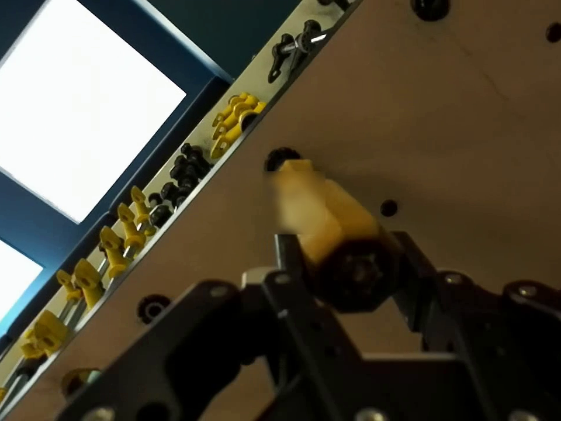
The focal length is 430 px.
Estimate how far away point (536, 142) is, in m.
0.31
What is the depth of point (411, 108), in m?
0.30
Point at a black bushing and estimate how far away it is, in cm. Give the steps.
Location: (283, 154)
Edge pixels: (264, 165), (295, 150)
Apparent size = sqrt((295 - 264)^2 + (165 - 150)^2) = 34 px
Actual size ≈ 2.4 cm
Distance from the camera = focal length * actual size / apparent size = 430 * 2.4 / 34 = 30.4 cm
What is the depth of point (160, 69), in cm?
288.0
